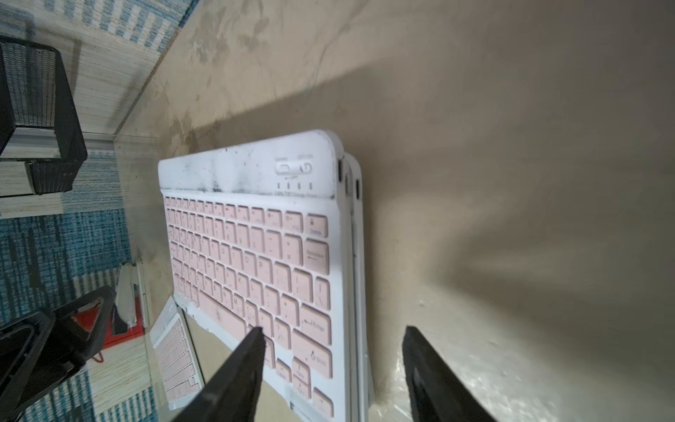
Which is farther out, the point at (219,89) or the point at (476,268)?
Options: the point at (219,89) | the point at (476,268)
the point at (219,89)
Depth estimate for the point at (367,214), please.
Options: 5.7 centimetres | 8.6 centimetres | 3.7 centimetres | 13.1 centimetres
13.1 centimetres
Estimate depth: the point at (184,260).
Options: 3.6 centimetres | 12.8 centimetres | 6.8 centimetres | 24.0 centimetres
24.0 centimetres
